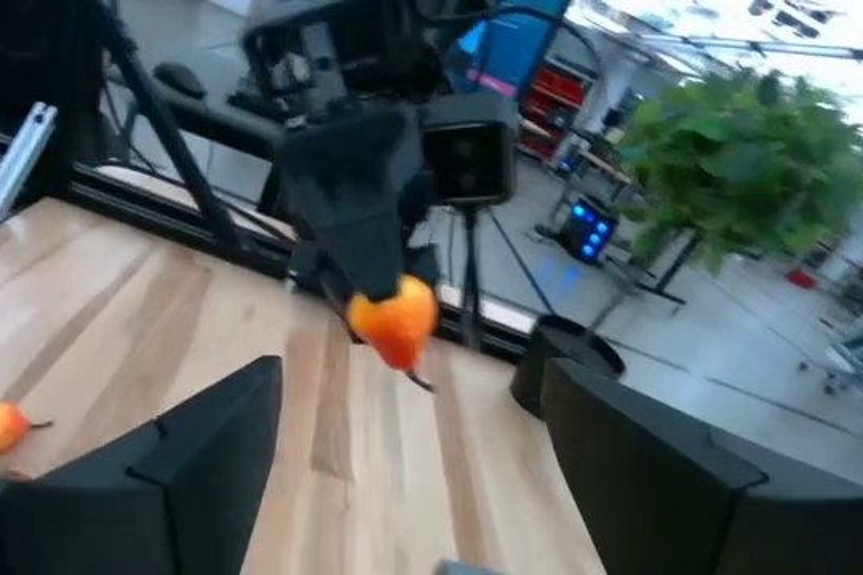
the orange fruit located at (393, 321) approach depth from the jaw tips - 0.07 m
